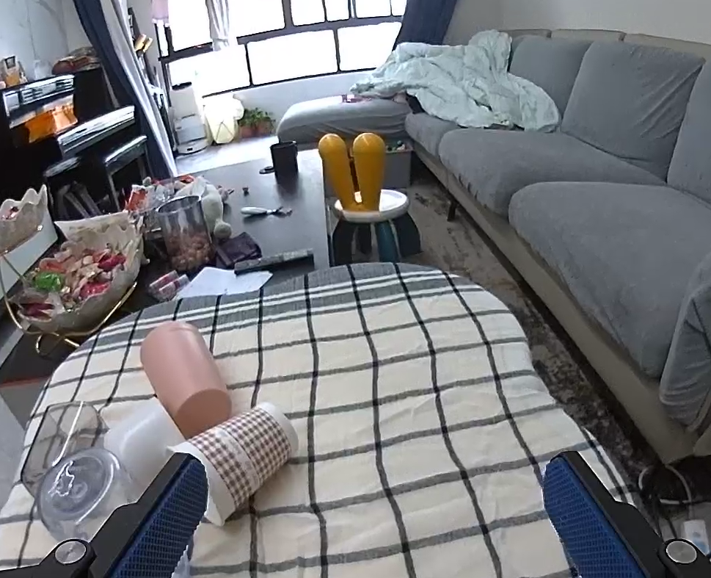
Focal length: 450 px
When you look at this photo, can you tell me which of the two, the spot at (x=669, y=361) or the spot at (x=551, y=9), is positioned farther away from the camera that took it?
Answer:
spot at (x=551, y=9)
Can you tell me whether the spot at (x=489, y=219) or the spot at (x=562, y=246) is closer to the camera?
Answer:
spot at (x=562, y=246)
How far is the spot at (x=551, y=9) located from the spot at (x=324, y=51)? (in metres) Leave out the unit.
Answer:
2.75
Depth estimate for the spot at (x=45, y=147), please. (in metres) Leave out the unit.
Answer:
1.89
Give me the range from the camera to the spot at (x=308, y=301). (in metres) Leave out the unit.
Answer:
0.57
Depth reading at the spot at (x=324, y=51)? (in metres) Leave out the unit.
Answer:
4.33
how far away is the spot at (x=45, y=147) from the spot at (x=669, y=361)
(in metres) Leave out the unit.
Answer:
2.64
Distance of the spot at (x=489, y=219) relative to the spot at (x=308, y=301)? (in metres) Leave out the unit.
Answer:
1.02
